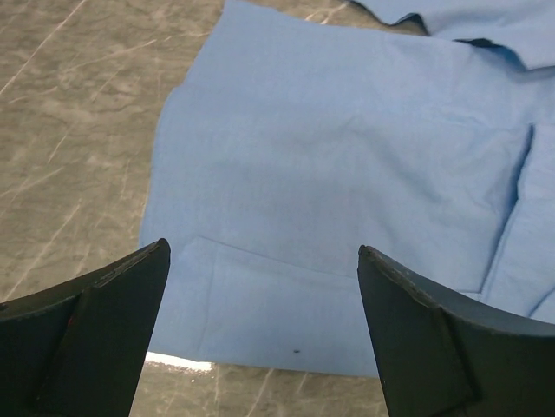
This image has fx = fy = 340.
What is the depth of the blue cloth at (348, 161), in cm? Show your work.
Actual size: about 34.9 cm
Edge pixels: (309, 370), (373, 31)
Size in pixels = sqrt((373 - 309)^2 + (370 - 31)^2) = 345 px
Distance from the camera = focal length * actual size / size in pixels = 340 * 34.9 / 345 = 34.4 cm
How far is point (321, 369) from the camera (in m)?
0.305
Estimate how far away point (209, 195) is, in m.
0.321
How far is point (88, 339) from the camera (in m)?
0.087
